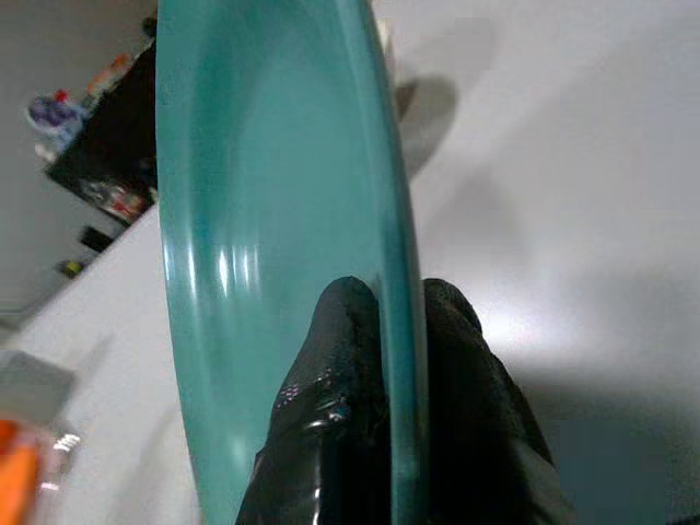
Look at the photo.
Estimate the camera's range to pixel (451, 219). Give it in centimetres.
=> 25.5 centimetres
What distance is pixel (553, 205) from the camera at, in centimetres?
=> 21.5 centimetres
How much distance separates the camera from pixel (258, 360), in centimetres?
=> 18.9 centimetres
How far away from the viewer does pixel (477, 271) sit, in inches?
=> 8.8 inches
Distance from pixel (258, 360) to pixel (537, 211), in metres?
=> 0.151 metres
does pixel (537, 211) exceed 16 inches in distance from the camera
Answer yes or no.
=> no
